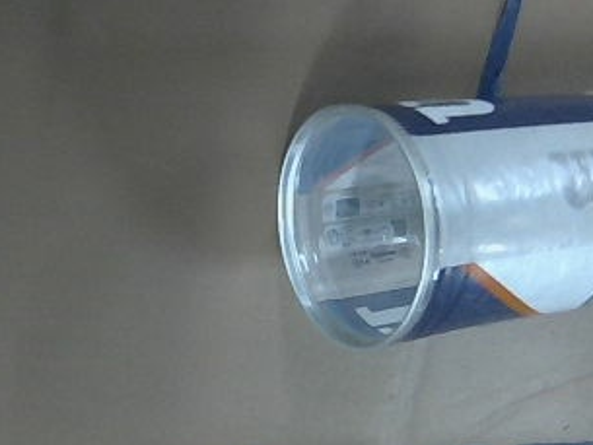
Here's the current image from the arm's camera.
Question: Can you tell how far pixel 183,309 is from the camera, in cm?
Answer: 29.7cm

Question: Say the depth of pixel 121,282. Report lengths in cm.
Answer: 28.2cm

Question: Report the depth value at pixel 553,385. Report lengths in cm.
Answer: 40.9cm

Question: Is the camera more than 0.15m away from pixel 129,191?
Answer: Yes

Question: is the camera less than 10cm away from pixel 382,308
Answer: No

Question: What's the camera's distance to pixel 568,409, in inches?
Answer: 16.5in

